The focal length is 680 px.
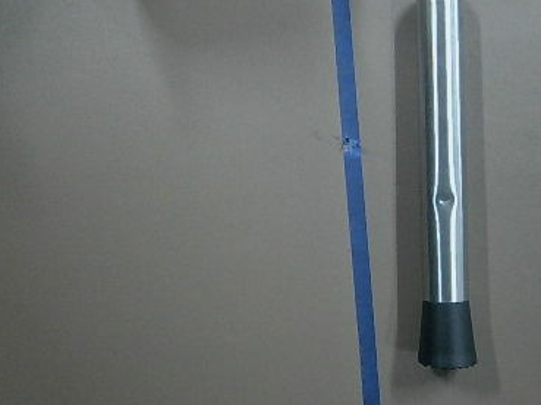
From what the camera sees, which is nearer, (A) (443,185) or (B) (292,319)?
(A) (443,185)

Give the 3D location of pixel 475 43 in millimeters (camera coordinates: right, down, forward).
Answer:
(114, -88, 373)

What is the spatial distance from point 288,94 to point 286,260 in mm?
94

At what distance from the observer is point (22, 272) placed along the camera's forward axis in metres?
0.41

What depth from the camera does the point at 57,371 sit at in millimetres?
406

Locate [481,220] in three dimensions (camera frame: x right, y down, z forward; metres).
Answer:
(0.119, 0.010, 0.376)

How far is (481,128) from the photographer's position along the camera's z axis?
1.228 ft

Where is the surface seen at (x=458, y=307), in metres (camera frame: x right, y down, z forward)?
(0.100, 0.056, 0.356)

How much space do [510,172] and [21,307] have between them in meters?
0.29

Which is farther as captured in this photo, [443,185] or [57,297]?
[57,297]

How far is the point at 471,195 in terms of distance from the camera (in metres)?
0.38

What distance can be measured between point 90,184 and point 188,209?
2.30 inches

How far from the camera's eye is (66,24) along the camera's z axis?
1.305ft

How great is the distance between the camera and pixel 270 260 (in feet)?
1.28

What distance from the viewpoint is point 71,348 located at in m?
0.40

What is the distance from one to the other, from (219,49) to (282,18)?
1.55 inches

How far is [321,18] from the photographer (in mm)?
382

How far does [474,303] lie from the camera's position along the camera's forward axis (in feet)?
1.24

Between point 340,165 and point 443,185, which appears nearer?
point 443,185

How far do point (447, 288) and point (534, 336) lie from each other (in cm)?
6.4

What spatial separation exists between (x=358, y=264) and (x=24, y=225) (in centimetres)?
19.4
